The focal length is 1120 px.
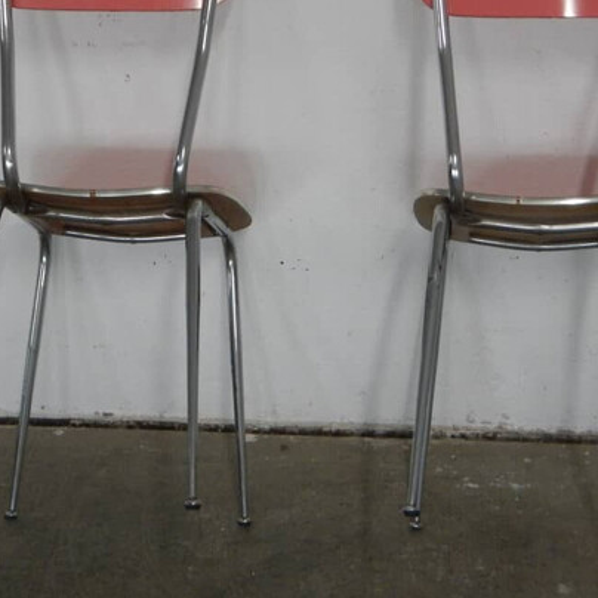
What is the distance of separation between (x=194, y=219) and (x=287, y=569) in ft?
1.73

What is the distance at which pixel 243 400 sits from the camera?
191cm

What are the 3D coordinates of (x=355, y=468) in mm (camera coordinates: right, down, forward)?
(98, 286, 1940)

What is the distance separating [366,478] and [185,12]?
83 cm

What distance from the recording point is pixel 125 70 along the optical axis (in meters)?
1.85

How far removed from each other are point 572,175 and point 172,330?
0.75 m

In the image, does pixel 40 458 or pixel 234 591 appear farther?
pixel 40 458

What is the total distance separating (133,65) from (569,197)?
2.50ft

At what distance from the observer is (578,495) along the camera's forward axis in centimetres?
184

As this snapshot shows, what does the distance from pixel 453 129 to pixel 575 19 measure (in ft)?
1.04

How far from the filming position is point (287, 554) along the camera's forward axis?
1.72 metres

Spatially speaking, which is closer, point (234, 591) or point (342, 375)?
point (234, 591)

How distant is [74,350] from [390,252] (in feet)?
1.96

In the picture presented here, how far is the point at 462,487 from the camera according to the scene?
1873mm

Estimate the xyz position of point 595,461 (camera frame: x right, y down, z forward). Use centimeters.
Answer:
(51, 28, 194)

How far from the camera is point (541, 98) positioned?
1.78 m

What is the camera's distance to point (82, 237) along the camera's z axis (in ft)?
5.84

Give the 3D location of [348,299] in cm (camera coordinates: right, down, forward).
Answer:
(9, 0, 196)

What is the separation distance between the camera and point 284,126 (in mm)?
1849

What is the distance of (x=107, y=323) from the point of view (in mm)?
2031
